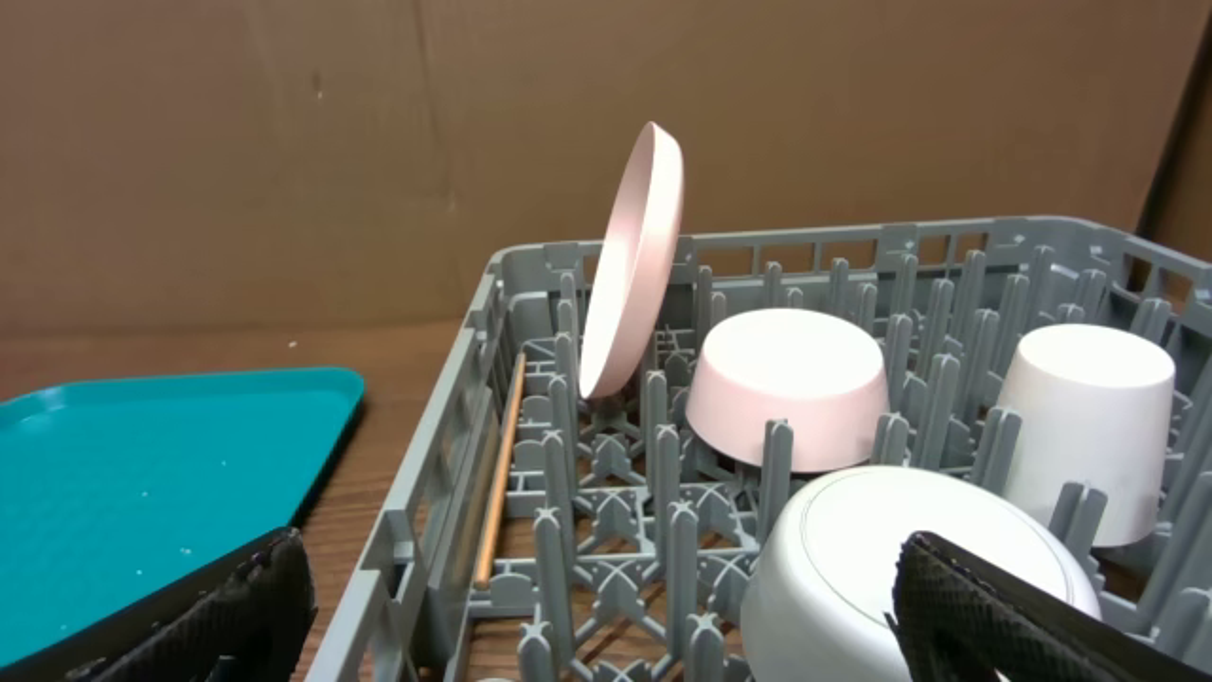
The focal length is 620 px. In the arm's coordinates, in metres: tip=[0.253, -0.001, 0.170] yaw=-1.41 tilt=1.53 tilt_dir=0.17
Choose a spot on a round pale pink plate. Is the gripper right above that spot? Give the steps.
Round pale pink plate: at (633, 315)
Spot straight below the gripper: below the image
Gap right in the image ~ 0.011 m
Gap up in the image ~ 0.226 m
Image right, in the arm's axes = (cos(yaw), sin(yaw)) = (cos(-1.41), sin(-1.41)) = (0.160, -0.987)
Image up, in the arm's axes = (-sin(yaw), cos(yaw)) = (0.987, 0.160)
Move = gap right * image right + gap up * image up = 0.011 * (0.160, -0.987) + 0.226 * (0.987, 0.160) = (0.225, 0.025) m
Target = tip + move = (0.253, -0.001) + (0.225, 0.025) = (0.478, 0.024) m
Length of the move = sqrt(0.225**2 + 0.025**2) = 0.226 m
Lined up (within 0.02 m)? 0.226 >= 0.02, so no
